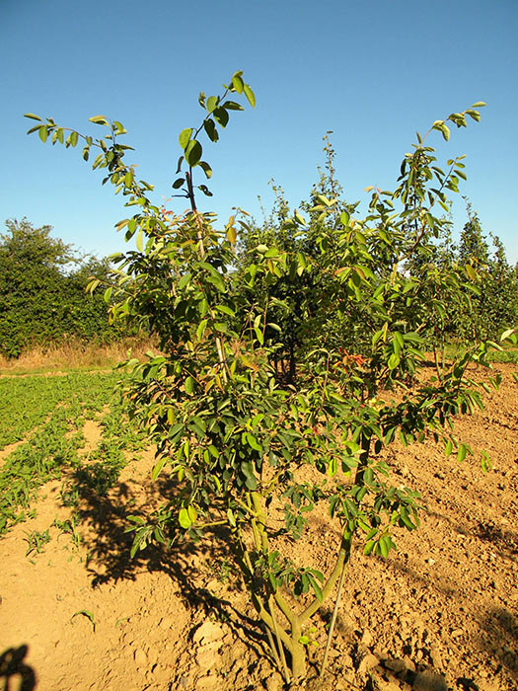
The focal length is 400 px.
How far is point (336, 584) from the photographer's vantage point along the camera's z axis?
3027 mm

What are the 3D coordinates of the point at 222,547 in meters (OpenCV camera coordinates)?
(-0.32, 1.75, 3.51)

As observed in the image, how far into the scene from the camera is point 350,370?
6.13 feet

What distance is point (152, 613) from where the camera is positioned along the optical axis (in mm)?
2867

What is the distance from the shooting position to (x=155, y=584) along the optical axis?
10.2ft

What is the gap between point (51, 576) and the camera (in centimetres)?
321

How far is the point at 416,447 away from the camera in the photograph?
5.39 m

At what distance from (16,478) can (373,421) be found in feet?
14.9

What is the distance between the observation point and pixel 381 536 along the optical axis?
1799mm

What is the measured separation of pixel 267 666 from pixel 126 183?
2.69m

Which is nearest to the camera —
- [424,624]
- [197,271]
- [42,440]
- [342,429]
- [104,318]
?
[197,271]

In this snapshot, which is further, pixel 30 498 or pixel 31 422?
pixel 31 422

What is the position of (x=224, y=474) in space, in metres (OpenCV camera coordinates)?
(-0.14, 0.51, 1.59)

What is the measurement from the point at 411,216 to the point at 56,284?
12345 millimetres

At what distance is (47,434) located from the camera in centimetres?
571

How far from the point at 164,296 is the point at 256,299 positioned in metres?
0.52

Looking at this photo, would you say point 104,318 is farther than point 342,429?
Yes

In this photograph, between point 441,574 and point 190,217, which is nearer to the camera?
point 190,217

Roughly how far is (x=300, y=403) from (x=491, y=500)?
11.3 ft

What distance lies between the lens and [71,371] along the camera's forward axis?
420 inches

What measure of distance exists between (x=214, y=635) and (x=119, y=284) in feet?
7.70

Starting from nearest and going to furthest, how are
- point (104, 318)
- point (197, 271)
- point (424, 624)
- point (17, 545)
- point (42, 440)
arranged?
point (197, 271), point (424, 624), point (17, 545), point (42, 440), point (104, 318)

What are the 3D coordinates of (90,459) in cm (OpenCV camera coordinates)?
(-212, 143, 507)
